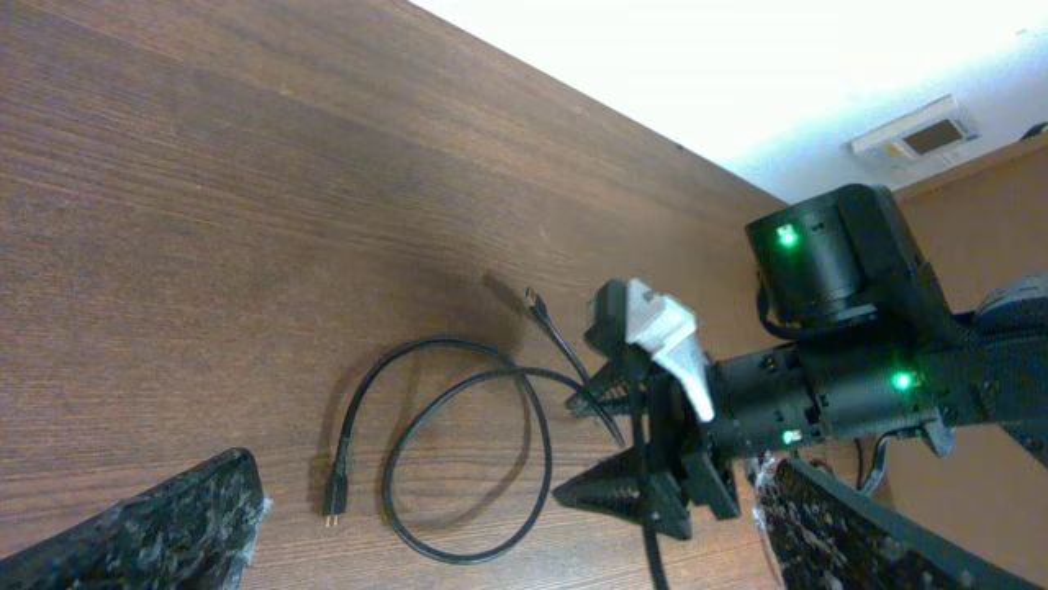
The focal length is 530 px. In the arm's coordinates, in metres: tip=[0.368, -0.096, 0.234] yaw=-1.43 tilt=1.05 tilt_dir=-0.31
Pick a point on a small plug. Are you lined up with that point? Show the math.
Small plug: at (336, 489)
Going straight down, the gripper lands at: (231, 517)
Error right in the picture ≈ 0.052 m
Error up in the picture ≈ 0.018 m
Picture right, in the arm's axes = (cos(yaw), sin(yaw)) = (cos(-1.43), sin(-1.43)) = (0.140, -0.990)
Picture up, in the arm's axes = (-sin(yaw), cos(yaw)) = (0.990, 0.140)
Move = error right × picture right + error up × picture up = 0.052 × (0.140, -0.990) + 0.018 × (0.990, 0.140) = (0.025, -0.049) m
Goal = tip + move = (0.368, -0.096) + (0.025, -0.049) = (0.393, -0.145) m
Distance to move = √(0.025² + (-0.049)²) = 0.055 m
Lined up (within 0.02 m)? 0.055 ≥ 0.02, so no
